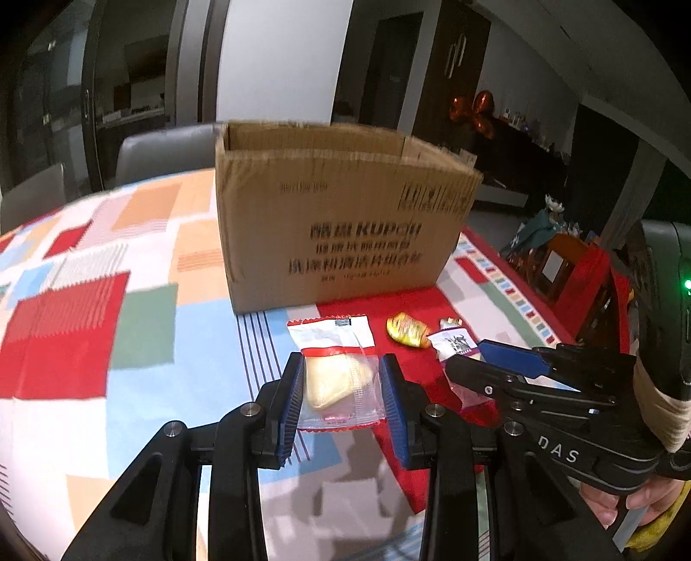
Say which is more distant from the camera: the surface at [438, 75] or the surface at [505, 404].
The surface at [438, 75].

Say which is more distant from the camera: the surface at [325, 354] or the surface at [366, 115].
The surface at [366, 115].

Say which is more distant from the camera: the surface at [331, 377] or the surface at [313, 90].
The surface at [313, 90].

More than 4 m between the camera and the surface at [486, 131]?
No.

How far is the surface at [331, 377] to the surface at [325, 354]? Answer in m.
0.012 m.

